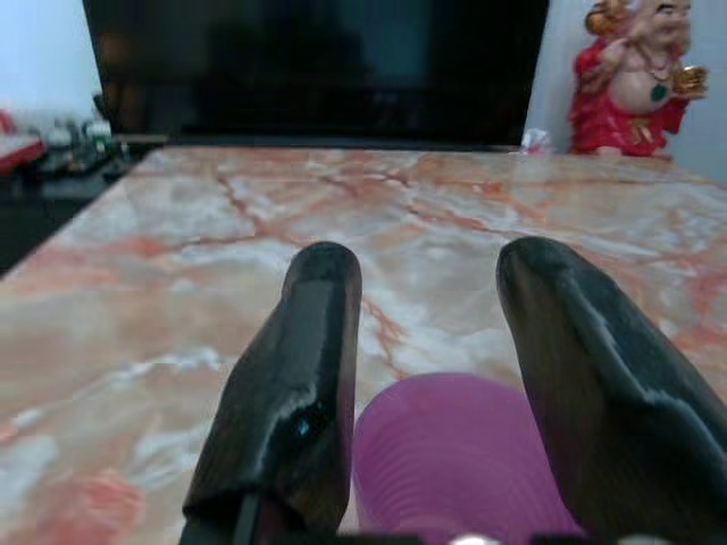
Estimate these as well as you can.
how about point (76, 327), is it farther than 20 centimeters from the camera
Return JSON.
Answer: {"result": true}
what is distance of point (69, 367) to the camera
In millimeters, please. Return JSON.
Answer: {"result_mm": 286}
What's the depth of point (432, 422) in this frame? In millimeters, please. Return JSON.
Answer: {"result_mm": 163}
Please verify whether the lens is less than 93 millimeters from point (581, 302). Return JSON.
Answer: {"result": true}
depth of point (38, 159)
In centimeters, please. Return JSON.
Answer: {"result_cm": 111.9}
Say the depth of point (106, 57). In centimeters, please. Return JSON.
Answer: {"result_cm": 103.6}
